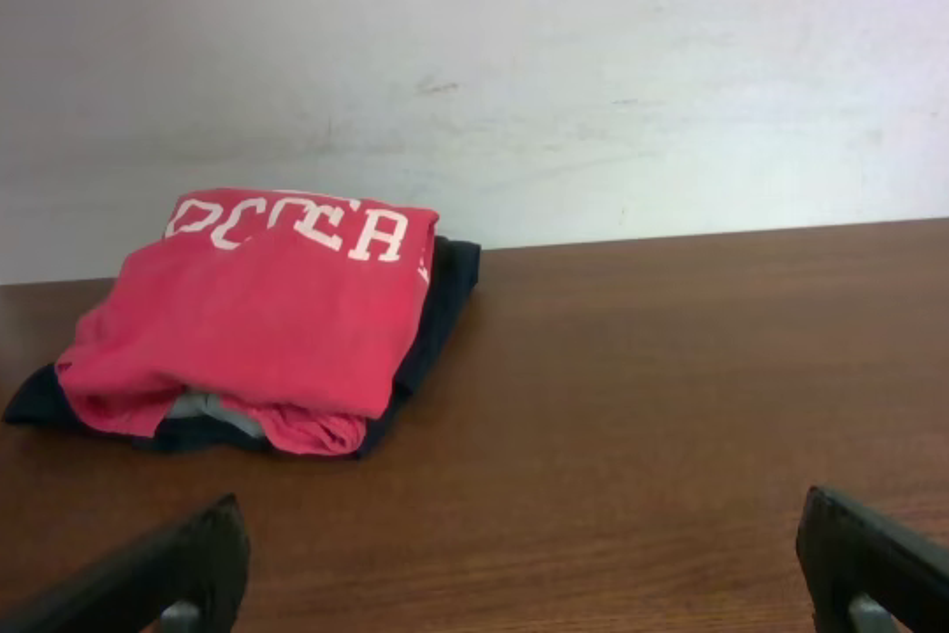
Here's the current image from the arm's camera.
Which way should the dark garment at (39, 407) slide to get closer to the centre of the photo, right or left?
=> right
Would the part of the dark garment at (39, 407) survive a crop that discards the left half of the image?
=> no
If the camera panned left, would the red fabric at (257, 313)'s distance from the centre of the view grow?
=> no
